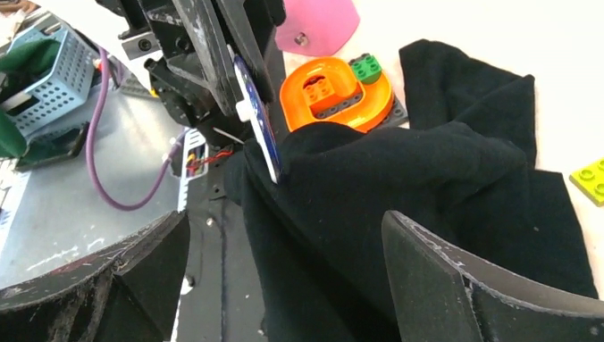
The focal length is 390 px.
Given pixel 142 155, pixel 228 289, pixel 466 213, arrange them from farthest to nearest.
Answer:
pixel 142 155 → pixel 228 289 → pixel 466 213

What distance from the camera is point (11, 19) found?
110.2 centimetres

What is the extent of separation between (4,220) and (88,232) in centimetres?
23.3

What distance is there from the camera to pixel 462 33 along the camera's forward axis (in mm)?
471

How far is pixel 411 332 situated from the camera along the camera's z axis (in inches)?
4.47

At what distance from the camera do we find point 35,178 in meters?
0.68

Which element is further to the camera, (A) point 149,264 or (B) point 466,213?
(B) point 466,213

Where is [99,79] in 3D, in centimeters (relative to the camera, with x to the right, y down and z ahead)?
(-41.2, -18.6, 77.1)

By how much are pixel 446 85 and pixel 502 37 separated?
0.09 meters

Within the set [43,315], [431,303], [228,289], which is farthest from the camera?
[228,289]

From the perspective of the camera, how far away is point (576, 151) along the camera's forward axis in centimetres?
34.3

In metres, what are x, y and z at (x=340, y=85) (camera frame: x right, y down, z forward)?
(0.047, -0.104, 0.470)

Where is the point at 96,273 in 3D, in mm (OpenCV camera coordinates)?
(-45, 23, 84)

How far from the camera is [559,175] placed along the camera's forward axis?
293mm

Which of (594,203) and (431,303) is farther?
(594,203)

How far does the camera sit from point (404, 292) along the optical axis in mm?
120

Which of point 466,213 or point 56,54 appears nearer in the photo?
point 466,213

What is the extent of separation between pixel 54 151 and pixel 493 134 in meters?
0.70

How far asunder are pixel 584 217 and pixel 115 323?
352mm

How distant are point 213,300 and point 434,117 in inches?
11.76

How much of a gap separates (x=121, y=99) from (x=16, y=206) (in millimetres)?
256

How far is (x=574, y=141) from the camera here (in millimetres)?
348

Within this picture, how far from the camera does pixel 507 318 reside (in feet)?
0.21
